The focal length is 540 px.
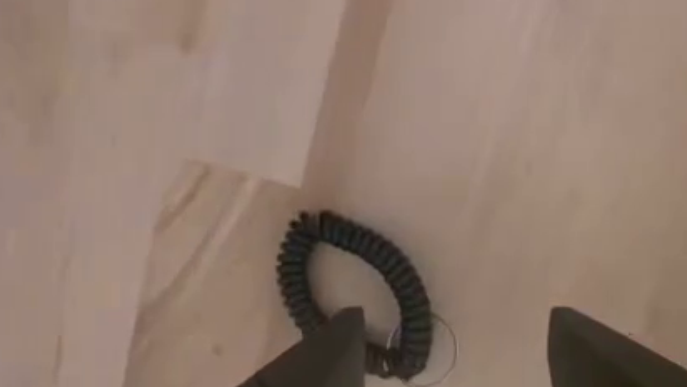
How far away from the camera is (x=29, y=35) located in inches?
7.88

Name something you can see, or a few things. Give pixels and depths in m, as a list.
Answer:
- black spring keychain [357, 289]: 0.173 m

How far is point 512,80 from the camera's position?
164mm

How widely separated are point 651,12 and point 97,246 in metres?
0.193

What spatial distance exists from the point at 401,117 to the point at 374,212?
0.031 m

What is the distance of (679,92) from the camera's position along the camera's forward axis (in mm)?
153

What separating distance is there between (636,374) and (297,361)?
4.8 centimetres

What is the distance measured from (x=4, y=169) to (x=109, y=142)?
40 mm

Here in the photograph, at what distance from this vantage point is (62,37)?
0.648ft

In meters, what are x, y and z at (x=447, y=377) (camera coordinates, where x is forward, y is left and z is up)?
(0.167, -0.033, -0.059)

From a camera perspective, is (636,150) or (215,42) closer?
(636,150)

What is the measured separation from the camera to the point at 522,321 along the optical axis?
0.531ft

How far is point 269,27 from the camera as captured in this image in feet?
0.597

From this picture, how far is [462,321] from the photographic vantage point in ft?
0.545

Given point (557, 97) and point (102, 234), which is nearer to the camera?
point (557, 97)

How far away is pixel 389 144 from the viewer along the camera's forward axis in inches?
6.79

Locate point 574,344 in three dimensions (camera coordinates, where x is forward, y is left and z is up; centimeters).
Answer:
(8.5, -3.9, -2.5)
